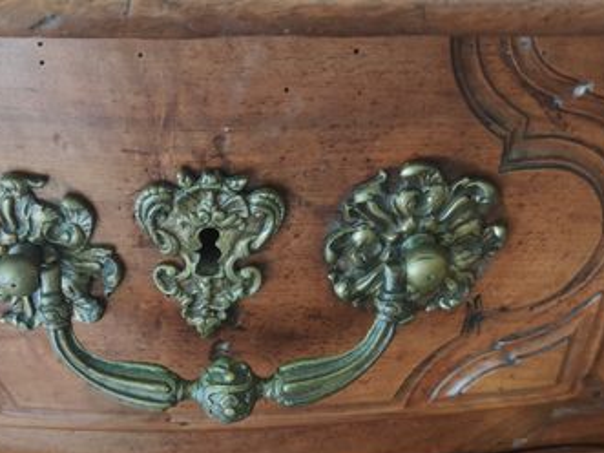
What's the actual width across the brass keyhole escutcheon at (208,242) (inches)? 2.2 inches.
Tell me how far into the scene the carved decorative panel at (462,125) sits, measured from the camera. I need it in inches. 18.8 inches.
